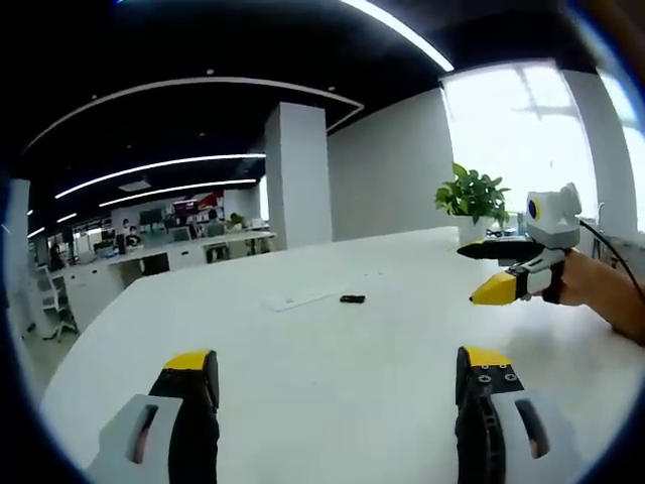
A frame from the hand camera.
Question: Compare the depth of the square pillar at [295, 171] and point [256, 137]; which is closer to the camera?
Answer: The square pillar at [295, 171] is the nearer one.

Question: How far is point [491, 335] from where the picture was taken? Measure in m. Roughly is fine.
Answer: That's 0.20 m.

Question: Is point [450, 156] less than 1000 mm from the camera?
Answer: No.

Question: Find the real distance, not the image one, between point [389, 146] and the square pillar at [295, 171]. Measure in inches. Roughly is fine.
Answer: Around 54 in.

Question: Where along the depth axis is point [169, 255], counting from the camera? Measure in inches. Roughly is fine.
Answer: Estimated at 65 in.

